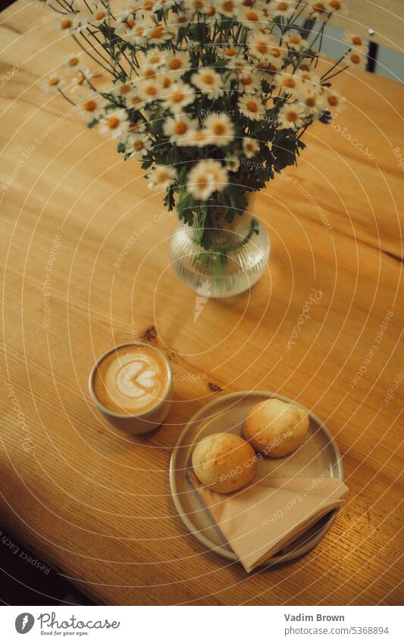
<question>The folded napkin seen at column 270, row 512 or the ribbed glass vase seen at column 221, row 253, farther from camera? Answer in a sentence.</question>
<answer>The more distant is the ribbed glass vase.</answer>
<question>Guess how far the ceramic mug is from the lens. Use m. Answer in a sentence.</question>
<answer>I'd estimate 0.763 m.</answer>
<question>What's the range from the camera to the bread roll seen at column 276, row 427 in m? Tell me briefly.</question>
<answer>Maybe 0.755 m.</answer>
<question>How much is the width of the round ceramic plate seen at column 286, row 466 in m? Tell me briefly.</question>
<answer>Something like 0.179 m.</answer>
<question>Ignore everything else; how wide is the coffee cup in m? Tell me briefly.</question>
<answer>About 0.086 m across.</answer>
